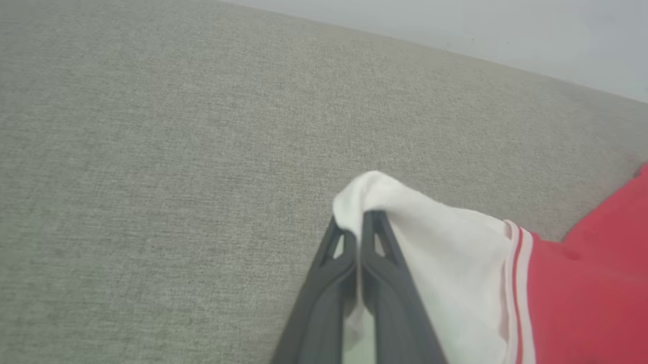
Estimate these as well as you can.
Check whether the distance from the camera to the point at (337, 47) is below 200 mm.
No.
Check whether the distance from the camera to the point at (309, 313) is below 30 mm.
No.
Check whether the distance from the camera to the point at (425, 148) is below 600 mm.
Yes.
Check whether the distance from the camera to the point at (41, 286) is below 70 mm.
No.
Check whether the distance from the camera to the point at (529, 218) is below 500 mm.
Yes.
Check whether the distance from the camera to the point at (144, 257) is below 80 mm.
No.
